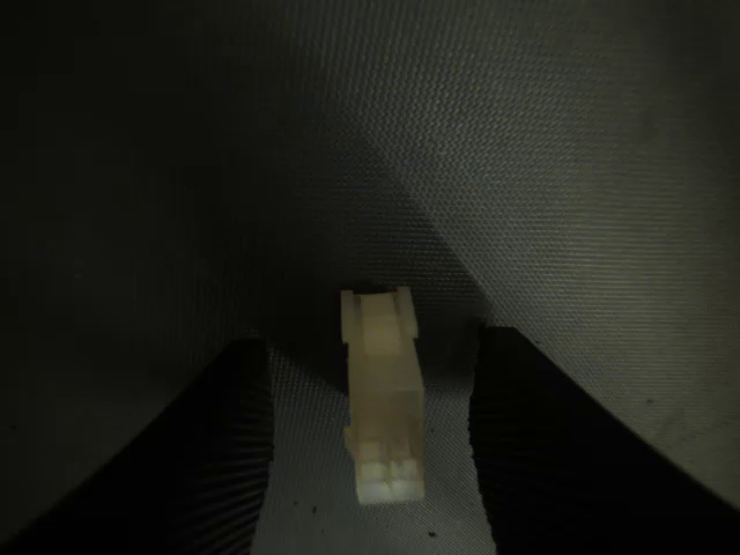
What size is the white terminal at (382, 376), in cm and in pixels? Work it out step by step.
Real size ~ 3.7 cm
Edge pixels: (380, 294), (386, 502)
Apparent size = sqrt((386 - 380)**2 + (502 - 294)**2) = 208 px
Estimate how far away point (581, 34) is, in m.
0.117
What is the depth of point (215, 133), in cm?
12.0
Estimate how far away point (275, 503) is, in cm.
16.2
